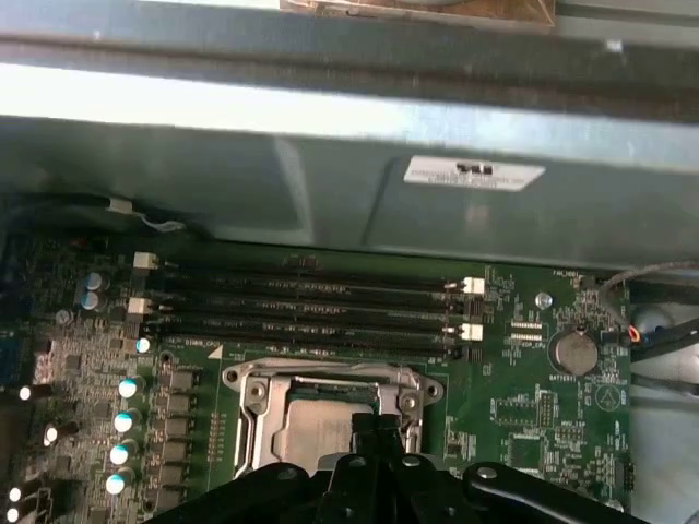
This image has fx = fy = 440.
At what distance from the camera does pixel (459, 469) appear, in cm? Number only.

19.9

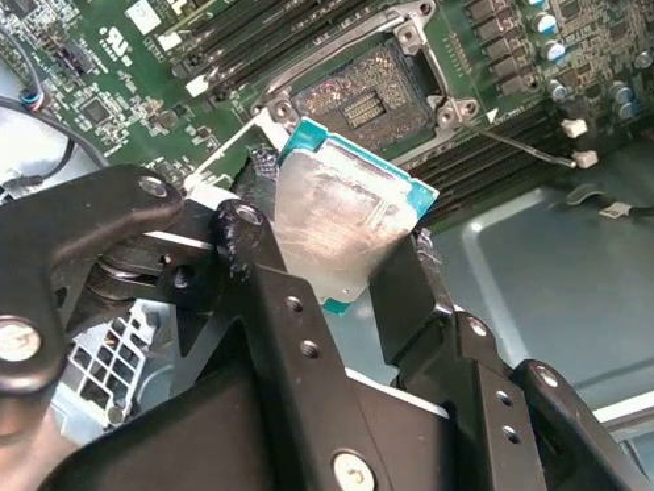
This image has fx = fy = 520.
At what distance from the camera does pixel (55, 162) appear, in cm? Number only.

29.7

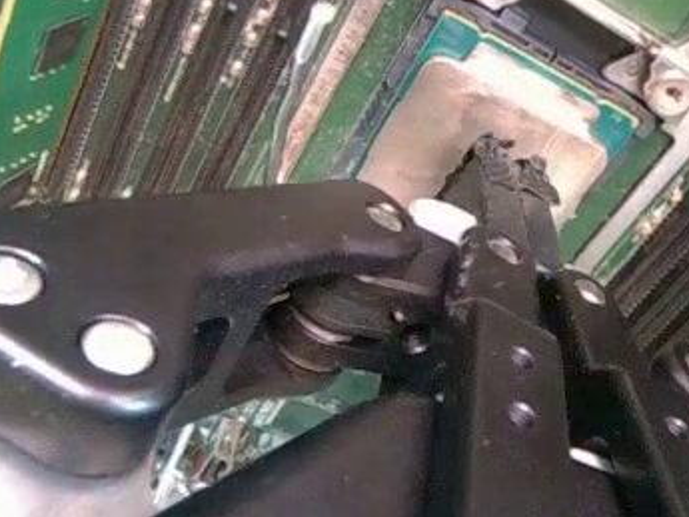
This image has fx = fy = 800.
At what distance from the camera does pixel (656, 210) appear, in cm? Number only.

16.8

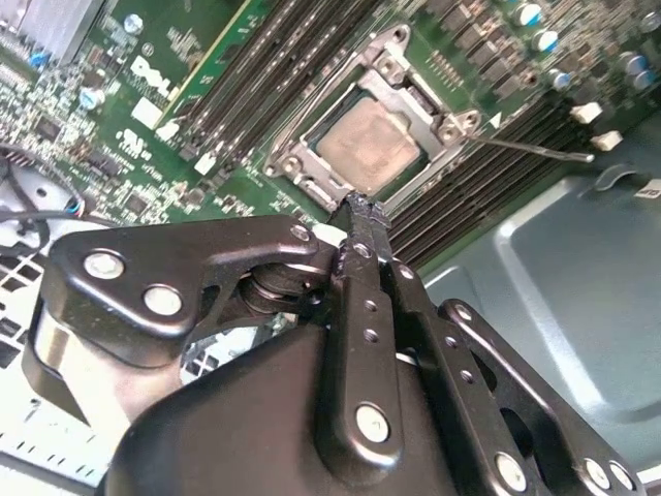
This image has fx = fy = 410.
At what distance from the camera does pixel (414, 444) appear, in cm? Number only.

7.0

